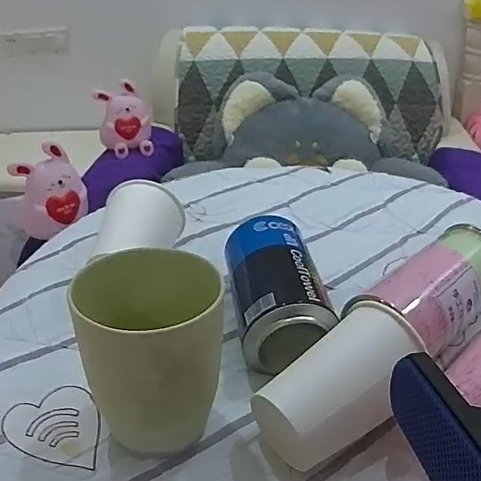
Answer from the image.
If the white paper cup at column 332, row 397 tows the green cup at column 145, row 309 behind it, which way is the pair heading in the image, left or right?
right
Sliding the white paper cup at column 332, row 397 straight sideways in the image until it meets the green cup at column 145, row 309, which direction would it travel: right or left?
left
